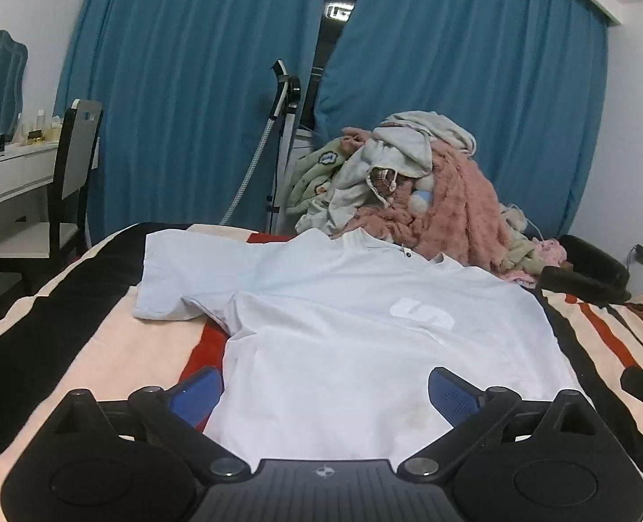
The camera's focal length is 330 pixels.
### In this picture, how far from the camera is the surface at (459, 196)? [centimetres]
It's 105.9 centimetres away.

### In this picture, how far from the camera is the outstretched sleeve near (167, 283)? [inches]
The outstretched sleeve near (167, 283) sits about 15.4 inches away.

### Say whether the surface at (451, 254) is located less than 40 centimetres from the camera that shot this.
no

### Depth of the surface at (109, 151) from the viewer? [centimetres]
136.0 centimetres.

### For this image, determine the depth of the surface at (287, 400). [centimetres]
About 28.7 centimetres.

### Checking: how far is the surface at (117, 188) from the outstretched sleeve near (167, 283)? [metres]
Close to 1.397 metres.

